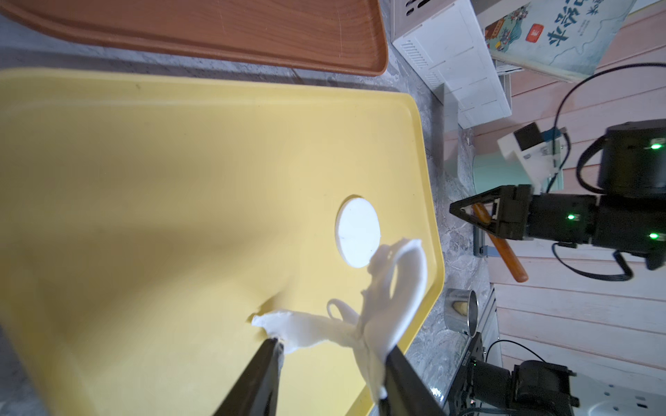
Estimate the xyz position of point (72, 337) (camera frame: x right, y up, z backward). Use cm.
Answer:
(-10.5, -4.8, -9.6)

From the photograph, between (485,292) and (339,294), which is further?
(485,292)

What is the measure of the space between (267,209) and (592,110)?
73.4 centimetres

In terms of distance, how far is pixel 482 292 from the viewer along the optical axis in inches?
23.15

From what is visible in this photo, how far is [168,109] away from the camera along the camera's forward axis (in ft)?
0.404

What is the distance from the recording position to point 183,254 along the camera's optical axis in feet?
0.411

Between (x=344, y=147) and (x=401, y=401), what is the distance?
192 mm

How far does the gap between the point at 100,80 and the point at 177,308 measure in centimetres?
10.4

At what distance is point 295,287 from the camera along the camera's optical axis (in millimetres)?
176

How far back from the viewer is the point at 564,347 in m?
0.607

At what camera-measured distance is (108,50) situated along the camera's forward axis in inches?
4.31

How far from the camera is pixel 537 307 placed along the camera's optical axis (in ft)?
2.071

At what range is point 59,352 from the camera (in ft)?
0.302

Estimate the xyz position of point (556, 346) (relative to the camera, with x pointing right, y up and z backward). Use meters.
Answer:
(0.609, -0.331, -0.618)

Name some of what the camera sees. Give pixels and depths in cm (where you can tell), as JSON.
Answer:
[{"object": "scraper", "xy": [506, 254], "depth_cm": 30.5}, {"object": "ragged scrap", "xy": [313, 326]}]

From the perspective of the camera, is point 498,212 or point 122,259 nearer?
point 122,259

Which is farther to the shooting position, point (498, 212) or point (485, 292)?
point (485, 292)

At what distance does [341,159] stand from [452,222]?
333mm
